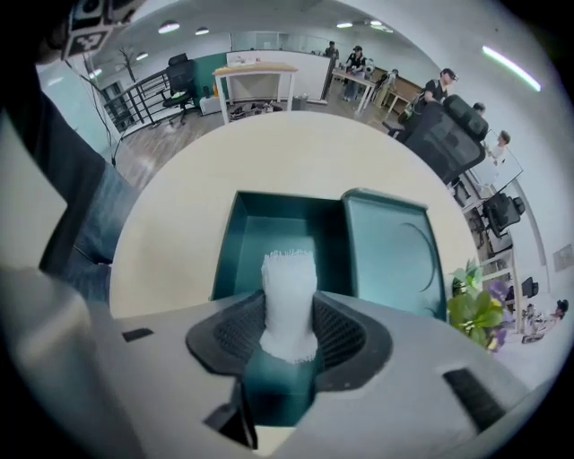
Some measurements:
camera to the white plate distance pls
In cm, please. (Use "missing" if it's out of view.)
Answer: missing
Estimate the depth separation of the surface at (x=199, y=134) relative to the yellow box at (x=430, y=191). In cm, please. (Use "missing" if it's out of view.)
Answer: missing
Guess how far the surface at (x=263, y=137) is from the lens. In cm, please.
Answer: 30.9 centimeters
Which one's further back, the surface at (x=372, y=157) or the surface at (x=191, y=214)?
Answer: the surface at (x=372, y=157)
